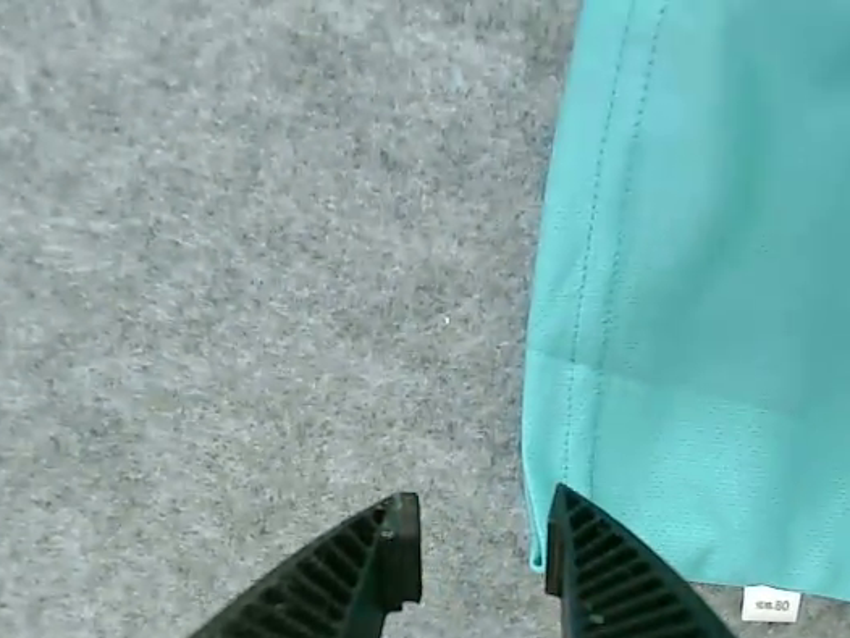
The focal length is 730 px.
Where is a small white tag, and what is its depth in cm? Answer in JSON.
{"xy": [773, 606], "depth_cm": 20.0}
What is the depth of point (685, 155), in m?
0.17
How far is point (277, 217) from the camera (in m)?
0.18
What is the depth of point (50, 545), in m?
0.21
